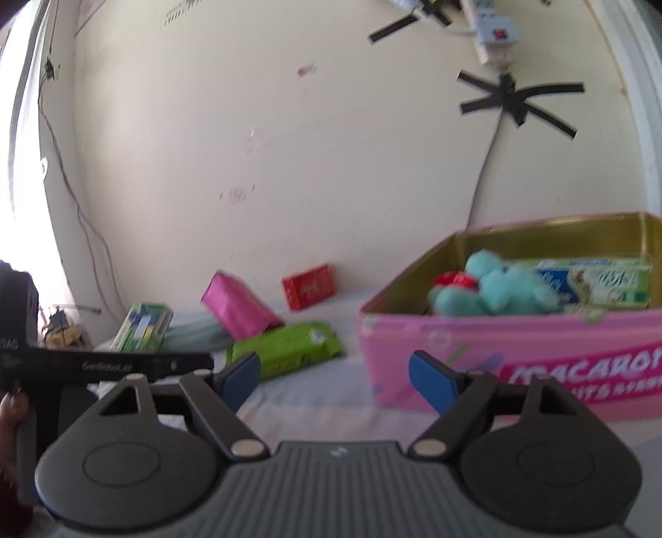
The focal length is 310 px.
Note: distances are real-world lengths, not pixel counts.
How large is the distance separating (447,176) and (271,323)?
0.320 metres

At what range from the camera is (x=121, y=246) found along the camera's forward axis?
67.5cm

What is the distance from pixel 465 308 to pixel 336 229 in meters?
0.324

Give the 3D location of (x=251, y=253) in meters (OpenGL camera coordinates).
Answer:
(-0.163, 0.060, -0.557)

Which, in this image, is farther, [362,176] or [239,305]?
[362,176]

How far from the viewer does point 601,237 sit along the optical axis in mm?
289

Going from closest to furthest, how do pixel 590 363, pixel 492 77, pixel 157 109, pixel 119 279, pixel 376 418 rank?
pixel 590 363, pixel 376 418, pixel 492 77, pixel 157 109, pixel 119 279

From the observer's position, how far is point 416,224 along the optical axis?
1.490ft

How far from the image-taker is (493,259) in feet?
0.758

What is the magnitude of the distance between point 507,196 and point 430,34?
0.916 feet

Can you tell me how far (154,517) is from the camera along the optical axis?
3.2 centimetres

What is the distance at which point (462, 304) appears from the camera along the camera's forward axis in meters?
0.204

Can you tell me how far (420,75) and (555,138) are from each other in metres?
0.225

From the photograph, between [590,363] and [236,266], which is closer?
[590,363]

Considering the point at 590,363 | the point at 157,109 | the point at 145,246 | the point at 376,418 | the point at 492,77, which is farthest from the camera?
the point at 145,246

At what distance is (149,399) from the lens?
68 mm

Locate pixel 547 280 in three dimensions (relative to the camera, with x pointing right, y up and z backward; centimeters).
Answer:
(20.4, 0.5, -25.2)

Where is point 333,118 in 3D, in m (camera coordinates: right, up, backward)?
(-0.009, 0.259, -0.432)

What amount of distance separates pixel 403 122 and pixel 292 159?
0.619 ft

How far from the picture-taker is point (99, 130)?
1.895ft

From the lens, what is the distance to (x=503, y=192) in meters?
0.397

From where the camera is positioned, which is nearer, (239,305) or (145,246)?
(239,305)

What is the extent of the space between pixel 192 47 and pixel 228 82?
15.4 cm
